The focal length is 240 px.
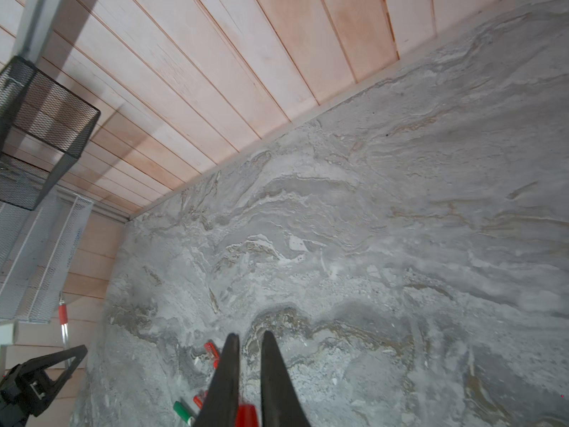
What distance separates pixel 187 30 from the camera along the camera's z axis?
359mm

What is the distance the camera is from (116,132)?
53.4 centimetres

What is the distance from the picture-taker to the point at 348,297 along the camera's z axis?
30.8 centimetres

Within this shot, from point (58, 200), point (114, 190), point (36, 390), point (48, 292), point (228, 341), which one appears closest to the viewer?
point (228, 341)

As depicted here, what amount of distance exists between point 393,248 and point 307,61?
0.307m

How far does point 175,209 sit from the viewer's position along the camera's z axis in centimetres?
65.1

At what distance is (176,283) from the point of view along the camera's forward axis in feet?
1.722

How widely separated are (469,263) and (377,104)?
23.9 cm

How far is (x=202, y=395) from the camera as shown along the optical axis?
375mm

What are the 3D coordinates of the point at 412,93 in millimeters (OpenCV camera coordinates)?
(174, -156, 358)

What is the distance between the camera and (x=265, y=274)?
39.1 centimetres

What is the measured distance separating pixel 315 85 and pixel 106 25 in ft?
1.187

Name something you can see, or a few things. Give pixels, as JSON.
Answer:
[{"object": "red pen cap", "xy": [246, 414]}]

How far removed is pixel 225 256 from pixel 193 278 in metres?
0.103

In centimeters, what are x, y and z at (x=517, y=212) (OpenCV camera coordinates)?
(21.2, -0.1, 25.3)

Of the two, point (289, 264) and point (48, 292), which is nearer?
point (289, 264)

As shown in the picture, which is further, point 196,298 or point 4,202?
point 4,202

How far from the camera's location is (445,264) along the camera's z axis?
268 mm
